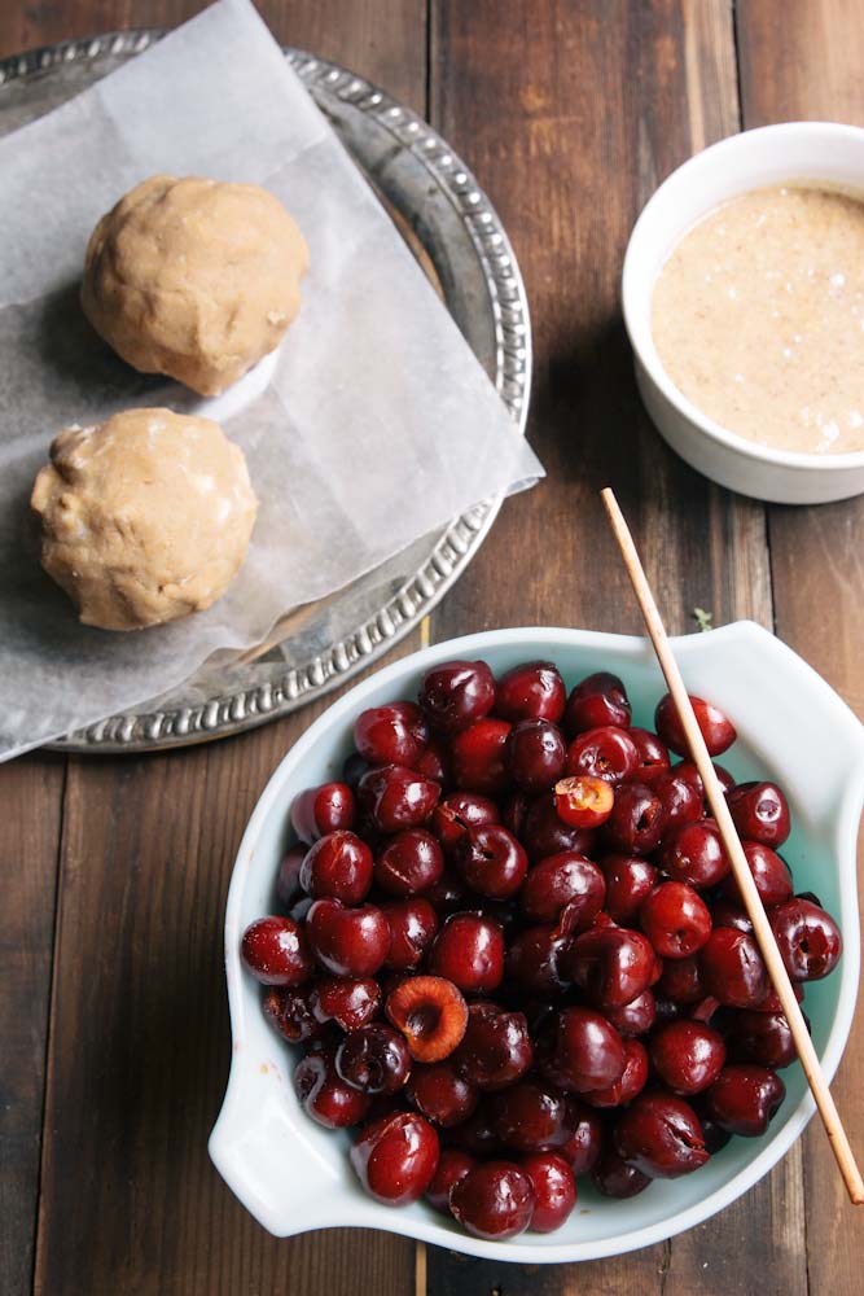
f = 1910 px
The pile of cherry @ (533,946) is roughly 0.15m across.
To fit around the round dough ball @ (193,279), the fingers should spread 0.07m.
For the ball of dough @ (144,517), the width is 0.07m.
Between the round dough ball @ (193,279) and the glossy cherry @ (397,1157), the one that lies farther from the camera is the round dough ball.
